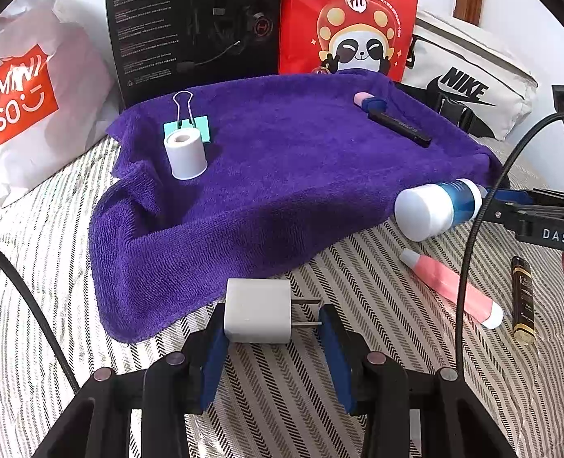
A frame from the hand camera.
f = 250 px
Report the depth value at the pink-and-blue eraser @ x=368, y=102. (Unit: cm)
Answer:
27.4 cm
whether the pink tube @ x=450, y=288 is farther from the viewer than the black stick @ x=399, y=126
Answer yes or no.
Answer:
no
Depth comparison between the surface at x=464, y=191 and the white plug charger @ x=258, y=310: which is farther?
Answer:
the surface at x=464, y=191
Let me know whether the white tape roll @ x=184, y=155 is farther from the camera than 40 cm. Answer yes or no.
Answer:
no
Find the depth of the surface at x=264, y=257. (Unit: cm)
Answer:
12.7 cm
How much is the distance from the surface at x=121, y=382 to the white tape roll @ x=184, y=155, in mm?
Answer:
149 mm
